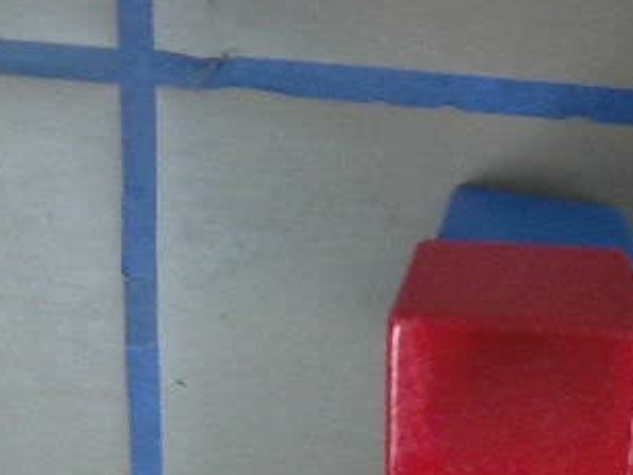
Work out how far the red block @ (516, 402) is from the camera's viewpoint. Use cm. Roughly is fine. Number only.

17

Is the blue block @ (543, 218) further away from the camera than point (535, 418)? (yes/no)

Yes.

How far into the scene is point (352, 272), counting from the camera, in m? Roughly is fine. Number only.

0.28

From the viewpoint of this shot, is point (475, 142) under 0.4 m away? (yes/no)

Yes.

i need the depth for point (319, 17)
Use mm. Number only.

260

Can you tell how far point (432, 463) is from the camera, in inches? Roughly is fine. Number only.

7

